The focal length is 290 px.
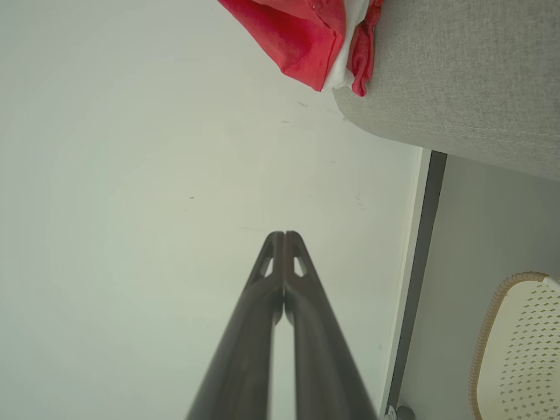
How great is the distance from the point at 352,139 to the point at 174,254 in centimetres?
49.0

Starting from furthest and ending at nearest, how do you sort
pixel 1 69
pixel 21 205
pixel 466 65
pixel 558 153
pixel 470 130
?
pixel 21 205
pixel 1 69
pixel 470 130
pixel 466 65
pixel 558 153

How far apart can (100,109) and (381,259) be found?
721 millimetres

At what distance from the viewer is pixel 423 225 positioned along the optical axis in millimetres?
714

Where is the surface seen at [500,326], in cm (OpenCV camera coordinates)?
(33.6, 17.7, 40.1)

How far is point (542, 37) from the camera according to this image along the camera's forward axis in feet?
0.401

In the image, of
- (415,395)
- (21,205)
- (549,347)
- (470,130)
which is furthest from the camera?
(415,395)

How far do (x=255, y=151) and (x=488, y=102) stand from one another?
1.630ft

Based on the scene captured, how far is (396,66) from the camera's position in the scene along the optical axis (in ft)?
0.783

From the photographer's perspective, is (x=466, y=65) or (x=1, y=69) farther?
(x=1, y=69)

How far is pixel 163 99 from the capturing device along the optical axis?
0.570 meters

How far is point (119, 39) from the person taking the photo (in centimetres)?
52.6

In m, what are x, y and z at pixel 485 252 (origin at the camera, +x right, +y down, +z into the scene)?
(0.439, 0.089, 0.583)

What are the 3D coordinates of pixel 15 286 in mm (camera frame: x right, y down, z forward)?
(-630, 180, 674)

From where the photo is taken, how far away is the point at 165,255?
0.688 meters

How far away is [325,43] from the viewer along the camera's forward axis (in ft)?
0.815

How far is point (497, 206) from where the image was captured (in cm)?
54.4

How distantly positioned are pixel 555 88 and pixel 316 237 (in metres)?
0.607

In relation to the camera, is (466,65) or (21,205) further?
(21,205)

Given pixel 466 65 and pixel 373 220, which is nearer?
pixel 466 65

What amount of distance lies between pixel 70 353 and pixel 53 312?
144mm

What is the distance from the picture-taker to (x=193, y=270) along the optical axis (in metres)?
0.713

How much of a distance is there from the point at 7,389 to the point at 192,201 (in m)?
0.823
